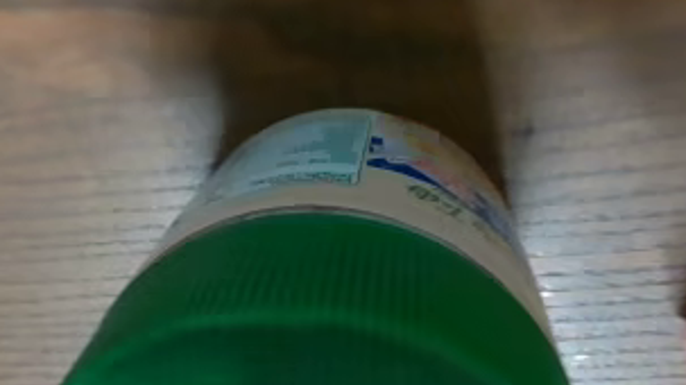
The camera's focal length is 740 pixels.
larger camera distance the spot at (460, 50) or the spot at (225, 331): spot at (460, 50)
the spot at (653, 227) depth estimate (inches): 5.9
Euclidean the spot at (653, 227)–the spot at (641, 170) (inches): 0.5
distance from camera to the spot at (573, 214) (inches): 5.9
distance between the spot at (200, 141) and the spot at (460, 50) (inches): 2.2
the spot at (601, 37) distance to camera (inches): 5.5
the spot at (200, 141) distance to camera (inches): 6.0
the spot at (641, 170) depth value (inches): 5.7
